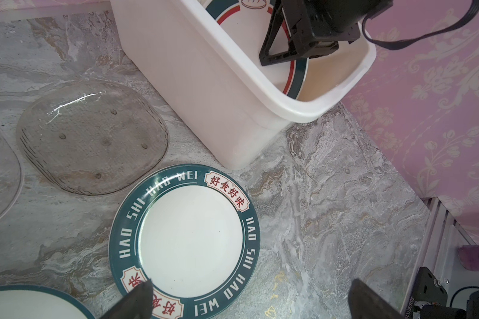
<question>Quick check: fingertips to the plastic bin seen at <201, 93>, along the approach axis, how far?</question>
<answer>About 190mm.</answer>
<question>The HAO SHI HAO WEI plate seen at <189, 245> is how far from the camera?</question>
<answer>About 260mm.</answer>
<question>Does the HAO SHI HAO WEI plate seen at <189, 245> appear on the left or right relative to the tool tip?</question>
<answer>Left.</answer>
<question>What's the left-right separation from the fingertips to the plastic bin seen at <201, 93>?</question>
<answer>Left: 58mm.</answer>
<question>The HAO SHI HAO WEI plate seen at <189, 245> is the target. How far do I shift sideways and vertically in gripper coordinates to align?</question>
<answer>Left: 79mm, then down: 105mm.</answer>
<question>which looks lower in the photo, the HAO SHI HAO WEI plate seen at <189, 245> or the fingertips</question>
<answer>The fingertips.</answer>
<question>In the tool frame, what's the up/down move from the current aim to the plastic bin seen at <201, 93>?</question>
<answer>Up: 63mm.</answer>
